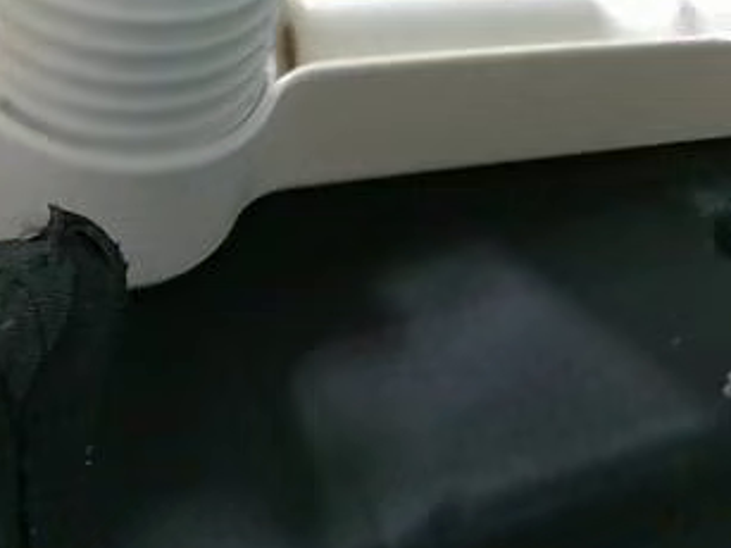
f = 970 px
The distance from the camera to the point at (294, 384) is 17.9 cm.
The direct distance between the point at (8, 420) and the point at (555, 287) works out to 15.4 cm.
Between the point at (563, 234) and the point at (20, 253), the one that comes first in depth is the point at (20, 253).
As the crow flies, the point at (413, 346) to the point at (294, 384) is 2.6 cm.
